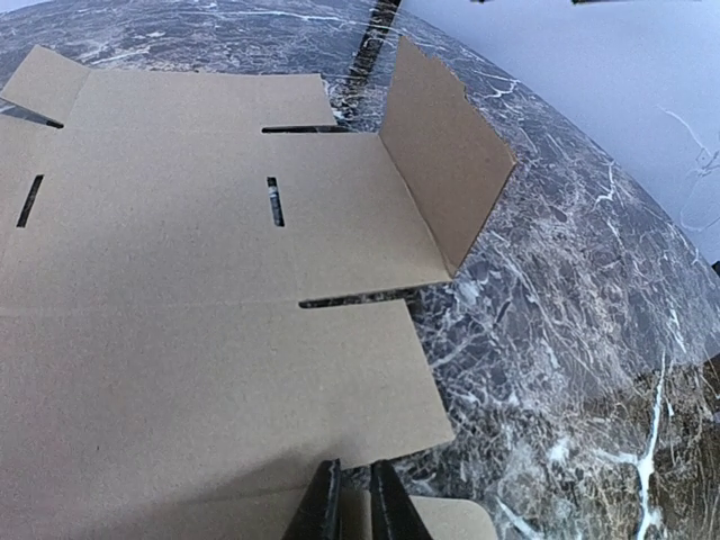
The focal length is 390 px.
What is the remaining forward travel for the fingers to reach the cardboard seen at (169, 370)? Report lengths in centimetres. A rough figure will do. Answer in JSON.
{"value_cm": 2}

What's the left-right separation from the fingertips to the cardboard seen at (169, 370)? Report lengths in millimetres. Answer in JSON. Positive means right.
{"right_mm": -56}

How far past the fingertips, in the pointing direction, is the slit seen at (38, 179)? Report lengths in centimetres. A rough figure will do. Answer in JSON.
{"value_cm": 7}

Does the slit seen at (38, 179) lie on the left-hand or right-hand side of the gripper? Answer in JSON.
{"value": "left"}

